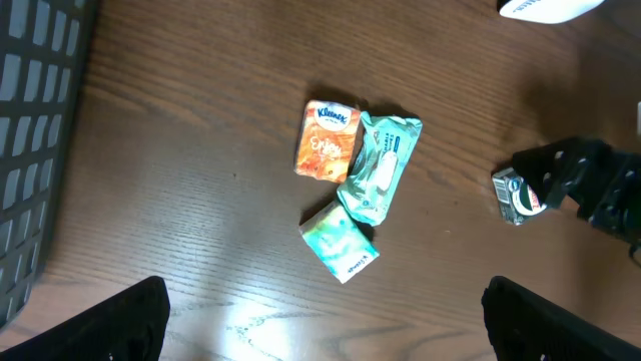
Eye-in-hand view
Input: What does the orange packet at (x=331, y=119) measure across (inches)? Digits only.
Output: 2.0
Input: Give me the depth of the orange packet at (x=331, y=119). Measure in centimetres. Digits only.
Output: 31.0
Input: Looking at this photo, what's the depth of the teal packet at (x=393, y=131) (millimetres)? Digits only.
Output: 323
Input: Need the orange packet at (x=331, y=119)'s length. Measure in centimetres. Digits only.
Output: 7.4
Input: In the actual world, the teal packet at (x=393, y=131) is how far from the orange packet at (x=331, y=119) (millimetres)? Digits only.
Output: 64
